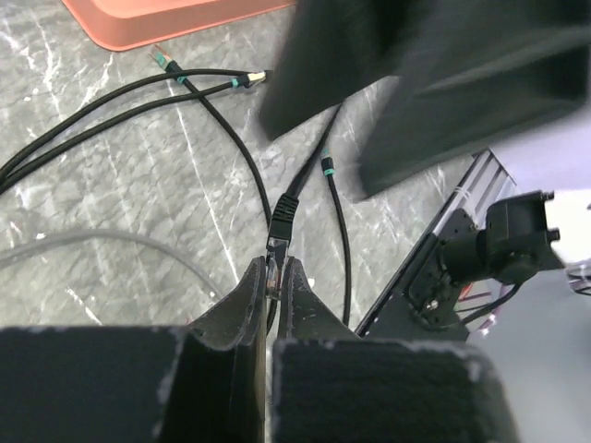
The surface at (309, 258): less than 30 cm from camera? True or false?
False
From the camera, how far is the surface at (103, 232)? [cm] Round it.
29
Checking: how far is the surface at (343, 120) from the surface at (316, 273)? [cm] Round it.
22
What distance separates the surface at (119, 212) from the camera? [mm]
309
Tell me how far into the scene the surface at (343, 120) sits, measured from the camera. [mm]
493
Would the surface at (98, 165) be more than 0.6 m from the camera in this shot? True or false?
False
